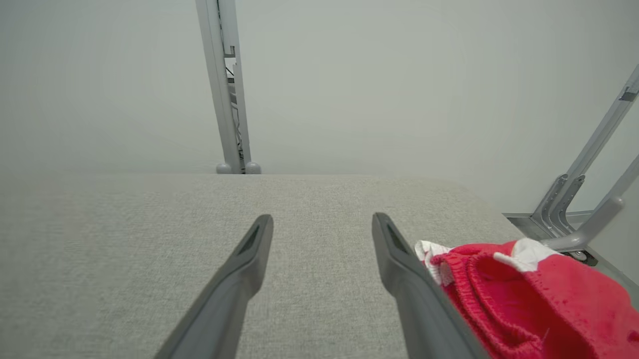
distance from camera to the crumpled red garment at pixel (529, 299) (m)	0.165
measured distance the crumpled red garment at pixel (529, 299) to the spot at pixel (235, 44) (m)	0.597
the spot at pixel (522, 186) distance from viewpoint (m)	0.756
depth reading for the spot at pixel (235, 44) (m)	0.496
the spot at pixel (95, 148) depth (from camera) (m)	0.584
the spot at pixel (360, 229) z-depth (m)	0.267
